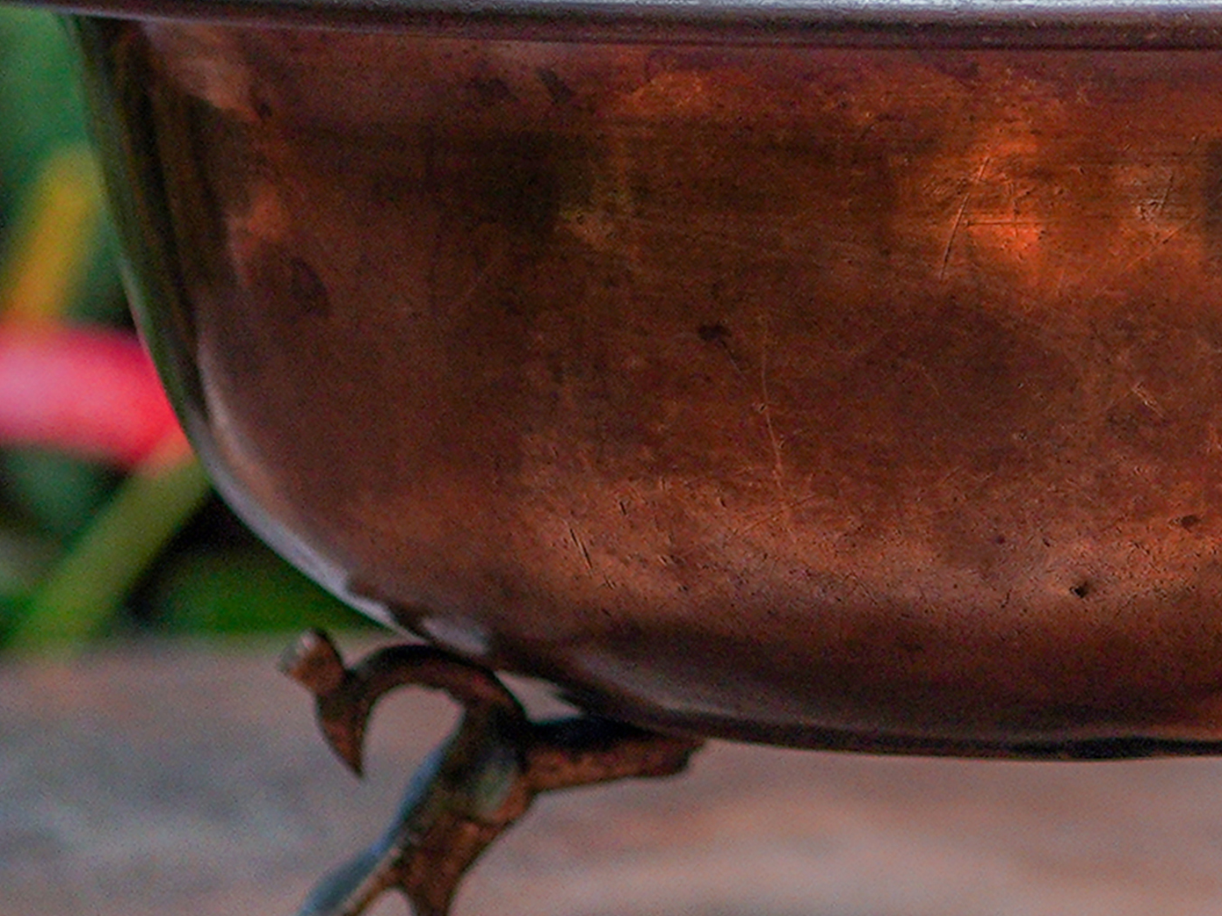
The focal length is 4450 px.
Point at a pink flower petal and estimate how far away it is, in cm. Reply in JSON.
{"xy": [25, 387], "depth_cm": 102.3}
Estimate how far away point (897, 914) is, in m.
0.723
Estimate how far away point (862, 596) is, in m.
0.563
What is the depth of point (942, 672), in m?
0.566
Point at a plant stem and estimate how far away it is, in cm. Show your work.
Pixel: (109, 558)
Edge pixels: (26, 652), (195, 456)
Span in the image = √((195 - 26)² + (652 - 456)²) = 259 px
Actual span ≈ 6.8 cm
Depth = focal length × actual span / span in the image = 4450 × 6.8 / 259 = 116.8 cm
